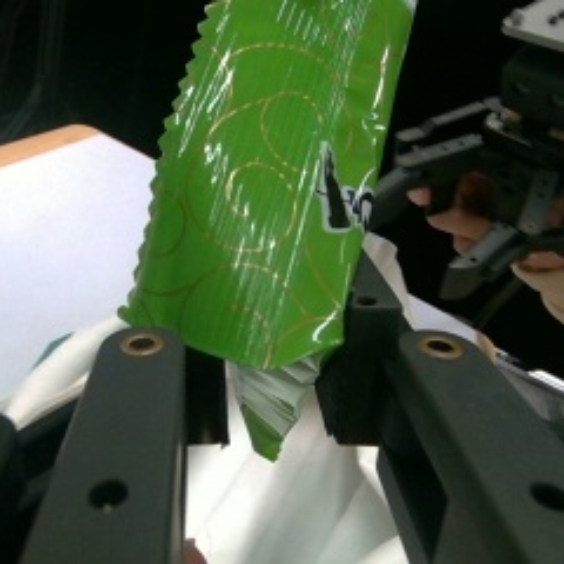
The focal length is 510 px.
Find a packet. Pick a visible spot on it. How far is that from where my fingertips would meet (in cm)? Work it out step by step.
Where the fingertips would meet: pixel (273, 291), depth ≈ 11.2 cm
Packet: pixel (271, 200), depth ≈ 8.9 cm
Ahead = object depth − fingertip depth = 8.9 − 11.2 = -2.3 cm
Right of the fingertips ≈ -0.2 cm
Down from the fingertips ≈ -1.6 cm
Distance = √(ahead² + right² + down²) = √((-2.3)² + (-0.2)² + (-1.6)²) = 2.8 cm
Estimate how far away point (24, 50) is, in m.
1.557
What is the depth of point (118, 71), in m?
1.473
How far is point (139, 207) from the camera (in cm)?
53.8
